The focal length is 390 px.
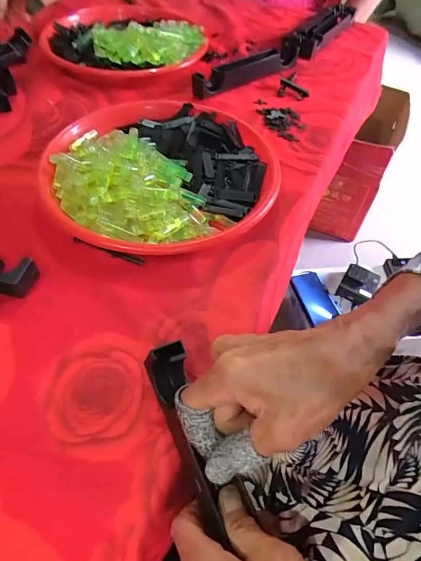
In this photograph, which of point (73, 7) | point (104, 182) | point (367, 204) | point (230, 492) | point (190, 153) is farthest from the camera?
point (367, 204)

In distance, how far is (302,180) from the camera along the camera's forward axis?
461 mm

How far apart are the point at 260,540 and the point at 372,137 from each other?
121.1cm

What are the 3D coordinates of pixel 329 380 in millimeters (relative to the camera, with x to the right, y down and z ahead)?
(66, 56, 217)

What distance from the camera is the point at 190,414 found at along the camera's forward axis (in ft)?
0.78

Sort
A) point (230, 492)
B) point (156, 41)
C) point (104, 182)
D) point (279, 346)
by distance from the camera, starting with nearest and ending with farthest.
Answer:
point (279, 346)
point (230, 492)
point (104, 182)
point (156, 41)

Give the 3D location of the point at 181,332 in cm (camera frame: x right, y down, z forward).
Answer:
(-2.4, 4.4, 33.2)

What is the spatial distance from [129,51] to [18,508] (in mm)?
553

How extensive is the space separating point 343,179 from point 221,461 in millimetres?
899

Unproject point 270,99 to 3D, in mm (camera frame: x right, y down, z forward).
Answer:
(86, -257, 560)

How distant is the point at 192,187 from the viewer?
43.1 cm

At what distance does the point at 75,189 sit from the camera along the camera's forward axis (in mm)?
389

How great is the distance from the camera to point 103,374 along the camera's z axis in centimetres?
30.6

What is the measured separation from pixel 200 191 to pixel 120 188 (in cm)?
9.1

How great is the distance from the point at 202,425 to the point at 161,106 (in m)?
0.39

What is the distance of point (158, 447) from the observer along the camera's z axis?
27.4cm

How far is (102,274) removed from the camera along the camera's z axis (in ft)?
1.16

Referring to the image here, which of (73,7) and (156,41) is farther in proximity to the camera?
(73,7)

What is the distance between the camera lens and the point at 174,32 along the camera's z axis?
596mm

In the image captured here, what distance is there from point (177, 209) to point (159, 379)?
0.18 metres

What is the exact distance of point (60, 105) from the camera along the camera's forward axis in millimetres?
525

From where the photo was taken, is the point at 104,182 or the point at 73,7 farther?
the point at 73,7

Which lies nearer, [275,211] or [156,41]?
[275,211]
